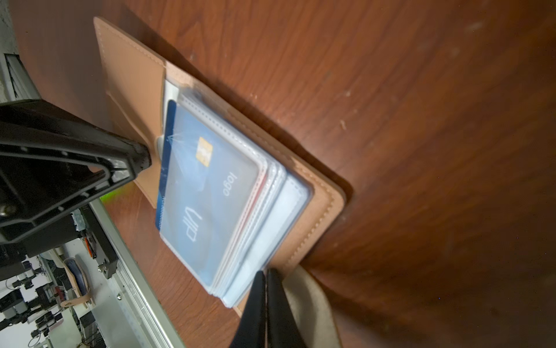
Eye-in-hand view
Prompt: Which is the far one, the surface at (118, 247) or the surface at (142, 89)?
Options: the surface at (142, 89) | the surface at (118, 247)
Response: the surface at (118, 247)

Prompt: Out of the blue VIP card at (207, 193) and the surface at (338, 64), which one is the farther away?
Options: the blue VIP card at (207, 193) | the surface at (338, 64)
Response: the blue VIP card at (207, 193)

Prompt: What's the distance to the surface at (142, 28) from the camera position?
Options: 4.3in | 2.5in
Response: 4.3in

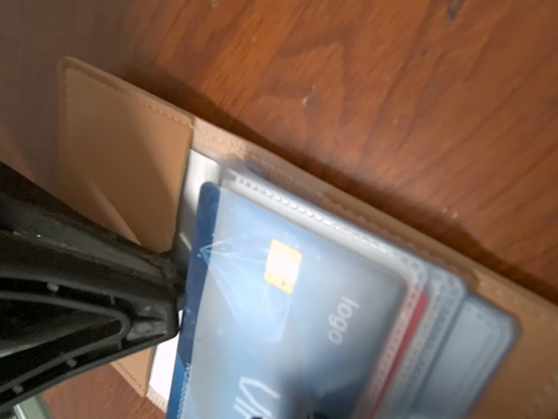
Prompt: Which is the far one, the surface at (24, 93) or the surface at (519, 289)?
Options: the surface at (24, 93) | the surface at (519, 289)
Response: the surface at (24, 93)

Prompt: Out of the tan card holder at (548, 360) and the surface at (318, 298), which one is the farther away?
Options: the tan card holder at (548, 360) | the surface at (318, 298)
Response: the surface at (318, 298)

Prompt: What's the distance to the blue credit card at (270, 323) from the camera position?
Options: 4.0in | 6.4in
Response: 4.0in

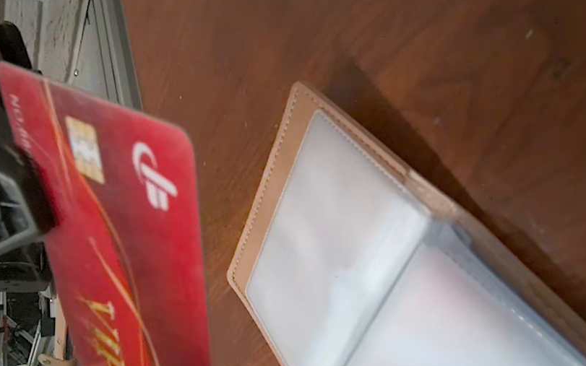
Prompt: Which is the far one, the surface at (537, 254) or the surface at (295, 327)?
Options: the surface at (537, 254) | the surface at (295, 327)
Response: the surface at (295, 327)

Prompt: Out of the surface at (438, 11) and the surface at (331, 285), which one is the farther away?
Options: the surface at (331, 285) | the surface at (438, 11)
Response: the surface at (331, 285)

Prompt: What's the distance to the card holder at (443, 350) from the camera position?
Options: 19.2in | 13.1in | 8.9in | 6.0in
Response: 6.0in

